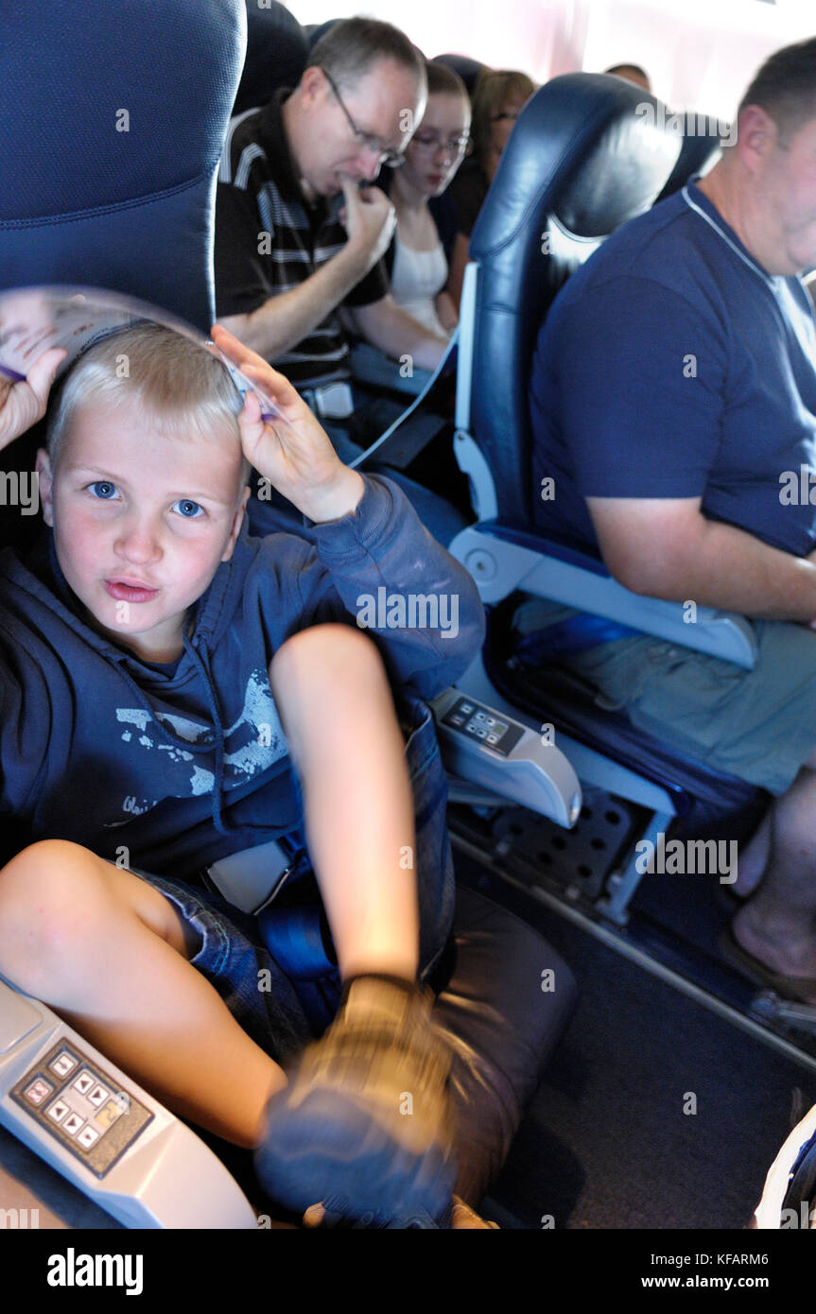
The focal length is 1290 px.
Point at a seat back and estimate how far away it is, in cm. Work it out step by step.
Pixel: (545, 243)
Edge pixels: (496, 508), (603, 74)
Size in the image = sqrt((603 - 496)^2 + (508 - 74)^2) = 447 px
Actual size: about 53.6 cm
Distance = focal length * actual size / size in the image = 1290 * 53.6 / 447 = 154.7 cm
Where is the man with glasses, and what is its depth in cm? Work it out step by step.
Pixel: (322, 216)
Edge pixels: (342, 457), (346, 23)
Size in the image = sqrt((346 - 342)^2 + (457 - 23)^2) = 434 px
Actual size: about 61.1 cm
Distance = focal length * actual size / size in the image = 1290 * 61.1 / 434 = 181.6 cm
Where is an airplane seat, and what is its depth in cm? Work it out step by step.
Pixel: (510, 553)
Edge pixels: (536, 94), (609, 915)
Size in the image = sqrt((609 - 536)^2 + (915 - 94)^2) = 824 px
Actual size: about 99.8 cm
Distance = focal length * actual size / size in the image = 1290 * 99.8 / 824 = 156.2 cm
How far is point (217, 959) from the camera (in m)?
1.13
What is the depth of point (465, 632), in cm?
124.8
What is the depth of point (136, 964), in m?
1.04
